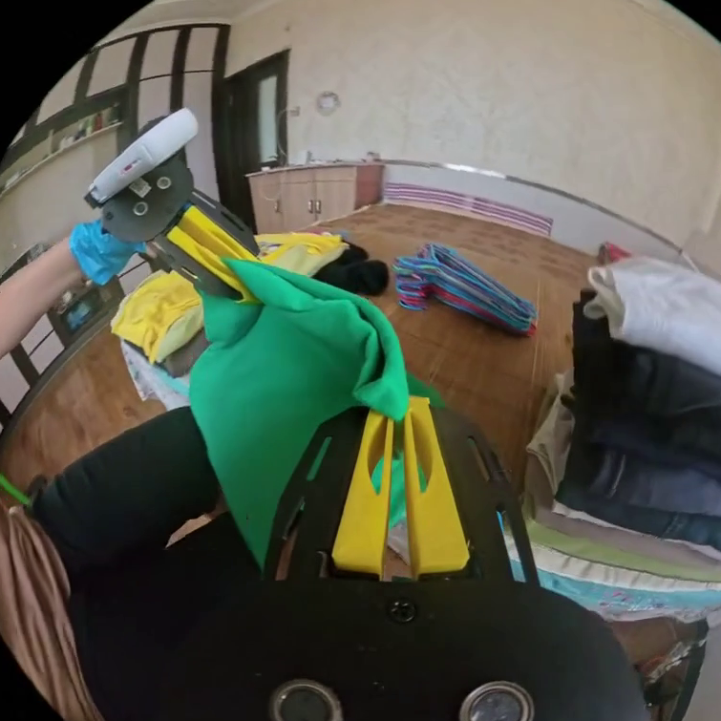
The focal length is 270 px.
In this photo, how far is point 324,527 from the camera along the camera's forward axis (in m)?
0.062

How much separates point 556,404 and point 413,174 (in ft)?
8.232

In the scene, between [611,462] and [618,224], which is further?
[618,224]

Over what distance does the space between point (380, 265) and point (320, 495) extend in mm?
867

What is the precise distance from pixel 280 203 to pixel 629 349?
3.020 metres

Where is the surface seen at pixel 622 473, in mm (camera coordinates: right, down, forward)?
(211, 84, 136)

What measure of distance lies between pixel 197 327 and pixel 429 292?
65.5 centimetres

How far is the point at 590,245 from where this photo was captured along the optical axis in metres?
1.569

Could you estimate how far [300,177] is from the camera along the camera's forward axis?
2.216 meters

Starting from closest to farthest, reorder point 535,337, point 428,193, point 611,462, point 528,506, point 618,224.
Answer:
point 611,462 → point 528,506 → point 535,337 → point 618,224 → point 428,193

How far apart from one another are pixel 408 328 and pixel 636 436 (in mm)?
588

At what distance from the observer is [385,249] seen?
4.053ft

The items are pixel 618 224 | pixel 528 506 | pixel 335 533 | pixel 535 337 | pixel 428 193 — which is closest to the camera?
pixel 335 533

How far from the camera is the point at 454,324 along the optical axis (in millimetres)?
710

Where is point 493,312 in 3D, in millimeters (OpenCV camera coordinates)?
(347, -137, 657)

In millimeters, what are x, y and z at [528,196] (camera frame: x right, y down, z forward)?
(1284, -1405, 1716)

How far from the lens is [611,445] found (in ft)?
0.469

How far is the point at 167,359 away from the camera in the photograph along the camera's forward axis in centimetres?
57.6

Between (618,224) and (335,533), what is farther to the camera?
(618,224)

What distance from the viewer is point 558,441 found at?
318mm

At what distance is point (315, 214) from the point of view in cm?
236.9

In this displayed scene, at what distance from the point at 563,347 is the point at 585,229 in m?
1.812

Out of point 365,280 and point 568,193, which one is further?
point 568,193
